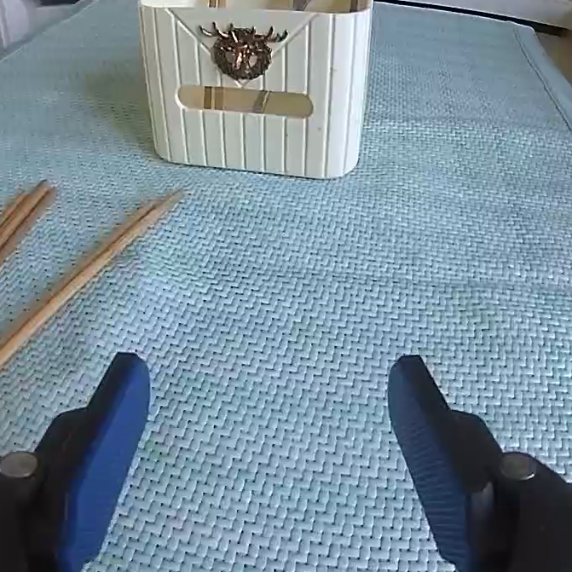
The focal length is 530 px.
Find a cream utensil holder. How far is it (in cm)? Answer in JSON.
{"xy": [257, 85], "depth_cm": 34.4}
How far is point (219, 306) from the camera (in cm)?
28.6
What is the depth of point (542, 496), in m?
0.065
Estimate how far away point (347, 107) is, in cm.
34.8
